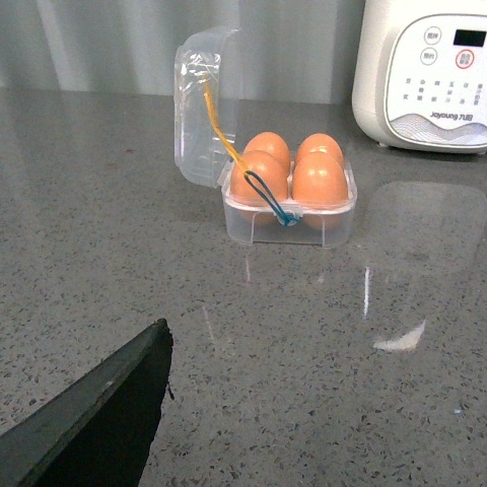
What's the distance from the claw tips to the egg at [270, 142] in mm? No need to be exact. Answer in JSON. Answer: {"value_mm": 245}
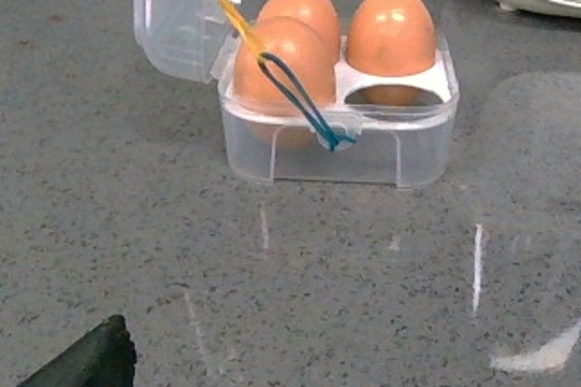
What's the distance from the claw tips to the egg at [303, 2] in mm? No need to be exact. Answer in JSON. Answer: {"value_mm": 244}
